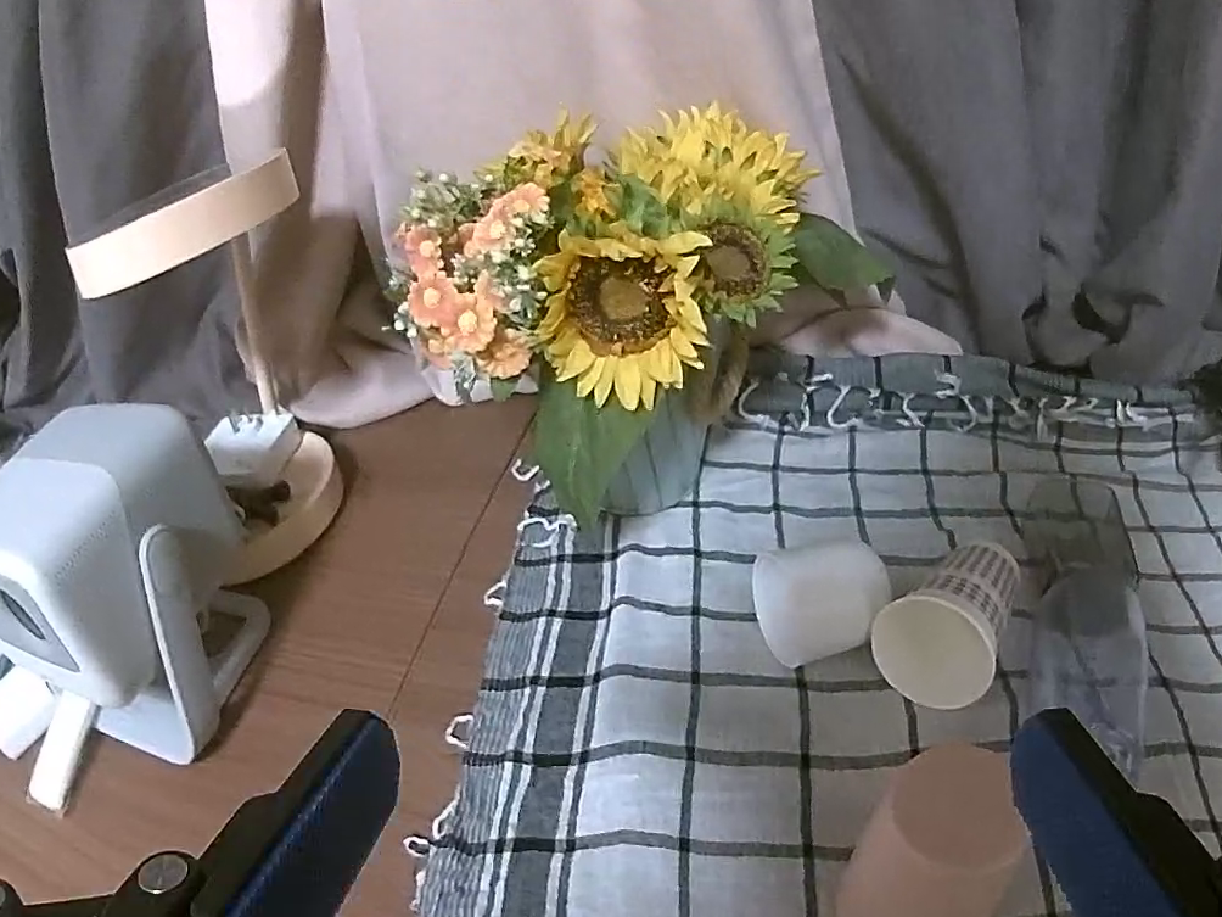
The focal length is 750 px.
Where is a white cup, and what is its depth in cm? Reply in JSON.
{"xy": [817, 597], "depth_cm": 40.1}
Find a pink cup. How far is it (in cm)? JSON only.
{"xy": [931, 866], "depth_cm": 23.0}
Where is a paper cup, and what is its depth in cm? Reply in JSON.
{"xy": [939, 635], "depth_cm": 37.9}
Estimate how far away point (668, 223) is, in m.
0.36
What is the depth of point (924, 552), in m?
0.50
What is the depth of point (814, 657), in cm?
41.9
